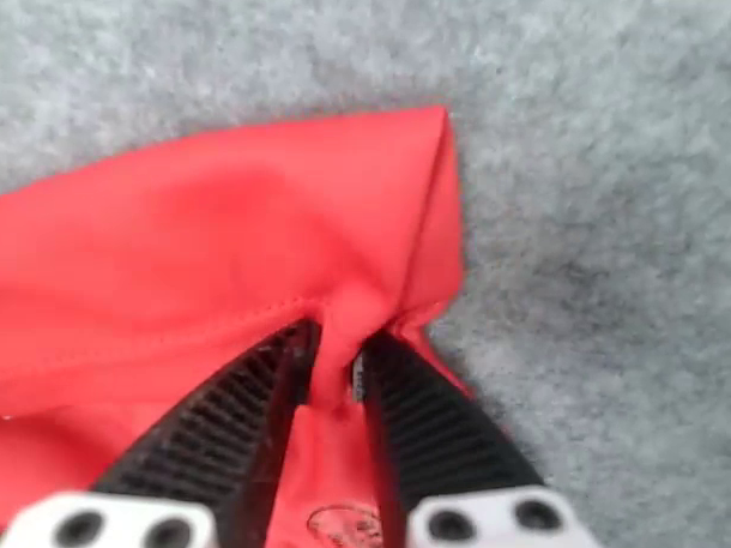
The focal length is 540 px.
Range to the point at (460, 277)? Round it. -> 12 cm
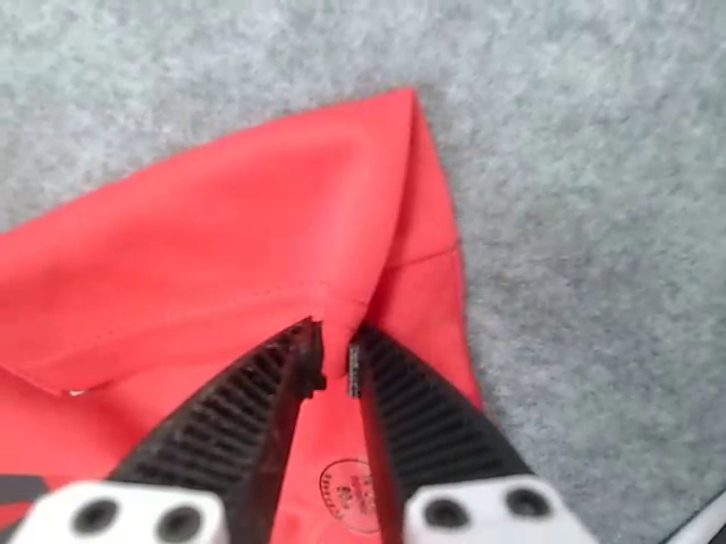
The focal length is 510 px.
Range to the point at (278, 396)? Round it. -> 10 cm
